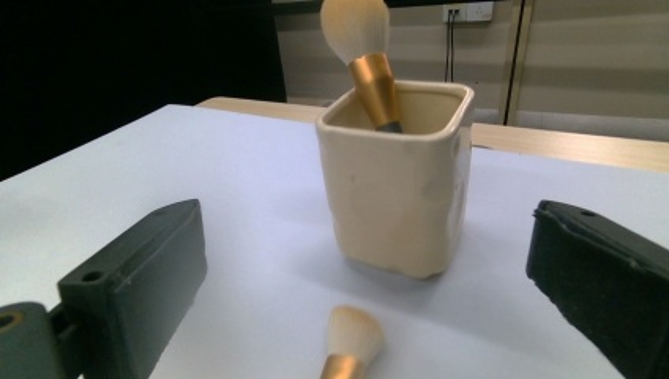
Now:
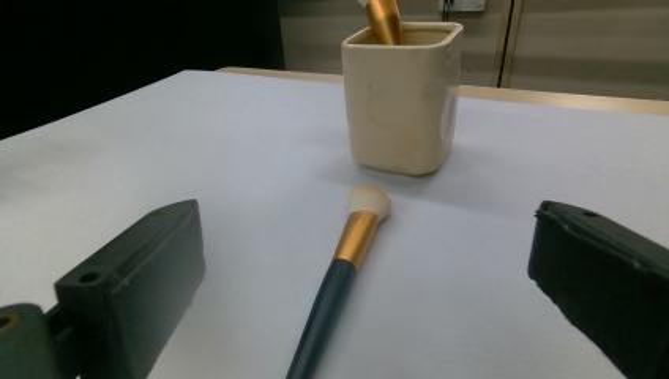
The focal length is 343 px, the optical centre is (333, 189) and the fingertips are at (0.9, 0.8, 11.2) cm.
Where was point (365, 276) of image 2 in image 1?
out of view
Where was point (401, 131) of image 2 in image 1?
[396, 233]
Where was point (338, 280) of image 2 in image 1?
out of view
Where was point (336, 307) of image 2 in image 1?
out of view
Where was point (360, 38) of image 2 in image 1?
[343, 106]
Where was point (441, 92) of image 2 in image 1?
[446, 192]
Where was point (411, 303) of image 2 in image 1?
out of view
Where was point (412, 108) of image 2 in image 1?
[409, 209]
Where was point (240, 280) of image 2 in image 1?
out of view
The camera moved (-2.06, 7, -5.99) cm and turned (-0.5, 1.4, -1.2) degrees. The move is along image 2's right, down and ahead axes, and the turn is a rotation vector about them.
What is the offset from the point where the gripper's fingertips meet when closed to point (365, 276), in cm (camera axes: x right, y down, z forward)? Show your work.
Same point in image 1: out of view, so can't triangulate
Depth ≈ 21.3 cm
Right of the camera = (x - centre x) * depth / focal length = (365 - 333) * 21.3 / 343 = 2.0 cm
Down from the camera = (y - centre y) * depth / focal length = (276 - 189) * 21.3 / 343 = 5.4 cm
Offset = (right, down, depth) - fingertips = (2.0, 5.4, 21.3) - (0.9, 0.8, 11.2) = (1.1, 4.6, 10.1) cm
If I closed now, would that point be between the fingertips? no
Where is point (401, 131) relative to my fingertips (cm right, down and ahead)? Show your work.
Same point in image 1: (396, 233)
Lens distortion: small
Without the rotation = (396, 233) rotated by (0.5, -1.4, 1.2) degrees = (386, 231)
Parallax in y = 231 - 131 = 100 px
Pixels from centre = 231 - 189 = 42 px
Depth = (focal length * move down - pixels from centre * move ahead) / parallax = (343 * 7 - 42 * (-5.99)) / 100 = (2401 - (-251.58)) / 100 = 2652.58 / 100 = 26.5 cm
Right of the camera = (x - centre x) * depth / focal length = (401 - 333) * 26.5 / 343 = 5.3 cm
Down from the camera = (y - centre y) * depth / focal length = (131 - 189) * 26.5 / 343 = -4.5 cm
Offset = (right, down, depth) - fingertips = (5.3, -4.5, 26.5) - (0.9, 0.8, 11.2) = (4.4, -5.3, 15.3) cm
If I closed now, would that point be between the fingertips? no
